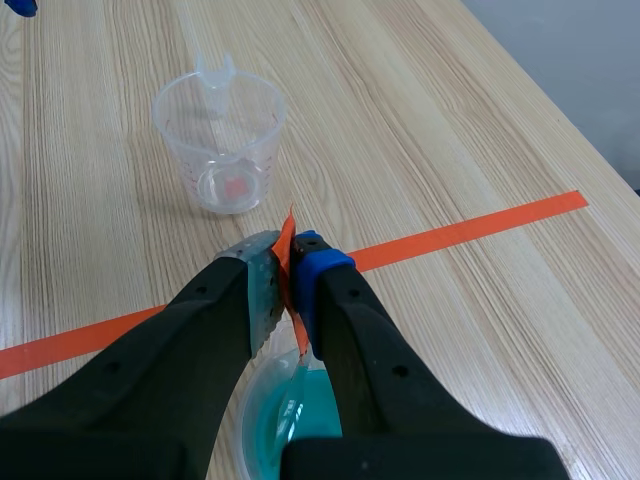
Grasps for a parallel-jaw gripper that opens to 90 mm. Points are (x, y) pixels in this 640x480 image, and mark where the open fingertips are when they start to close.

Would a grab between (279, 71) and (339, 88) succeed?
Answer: No

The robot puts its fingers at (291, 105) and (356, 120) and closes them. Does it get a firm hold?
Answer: No

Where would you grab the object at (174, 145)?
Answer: [[142, 113], [208, 123]]

